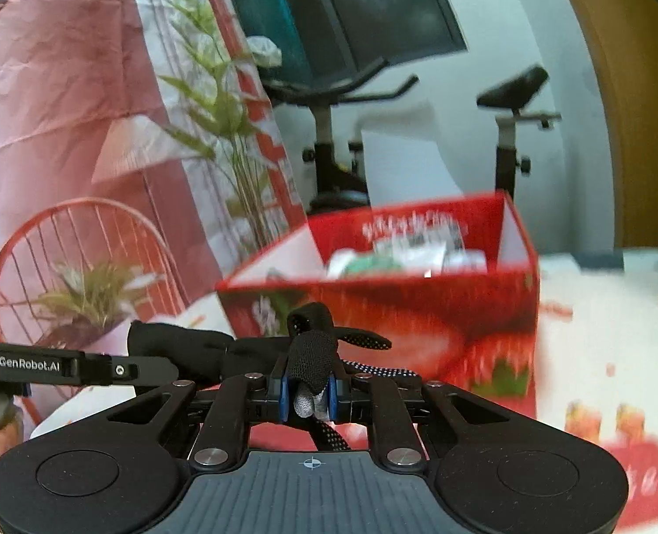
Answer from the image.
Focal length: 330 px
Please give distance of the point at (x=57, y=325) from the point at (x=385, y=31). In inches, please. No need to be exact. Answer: around 58 in
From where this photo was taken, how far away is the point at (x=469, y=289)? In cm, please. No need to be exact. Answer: around 22 cm
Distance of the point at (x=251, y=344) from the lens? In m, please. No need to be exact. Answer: around 0.17 m
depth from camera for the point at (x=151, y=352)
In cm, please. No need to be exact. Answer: around 18 cm
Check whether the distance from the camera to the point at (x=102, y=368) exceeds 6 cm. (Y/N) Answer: Y
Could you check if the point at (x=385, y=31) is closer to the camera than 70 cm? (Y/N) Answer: N
